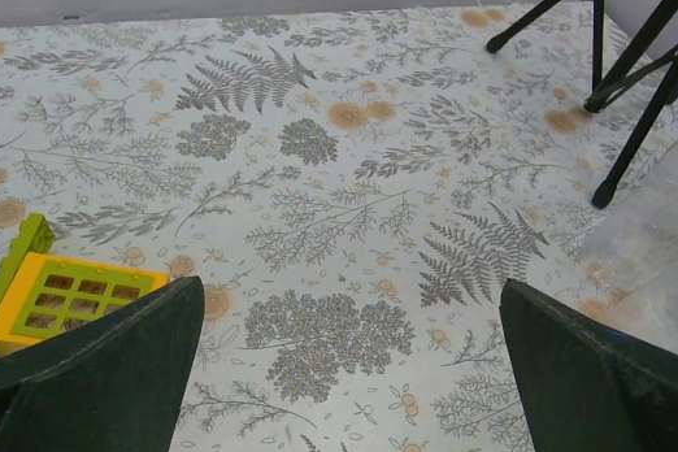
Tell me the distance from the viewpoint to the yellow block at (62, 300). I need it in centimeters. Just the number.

33.7

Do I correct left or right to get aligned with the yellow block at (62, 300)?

left

